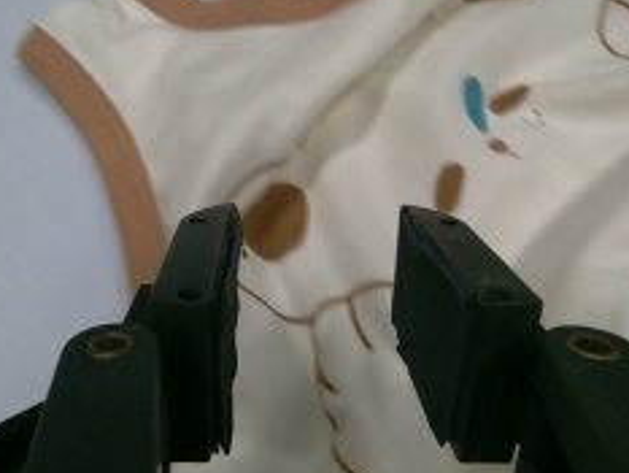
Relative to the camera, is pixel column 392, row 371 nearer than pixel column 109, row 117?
Yes.

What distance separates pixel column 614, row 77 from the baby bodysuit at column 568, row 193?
~0.045 m.

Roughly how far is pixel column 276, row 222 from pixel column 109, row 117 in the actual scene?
~0.064 m.

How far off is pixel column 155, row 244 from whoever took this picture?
~0.149 m.

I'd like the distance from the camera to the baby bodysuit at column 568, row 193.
~0.151 m.

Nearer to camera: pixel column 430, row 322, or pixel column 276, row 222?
Pixel column 430, row 322.

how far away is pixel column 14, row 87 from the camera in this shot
~0.176 m.

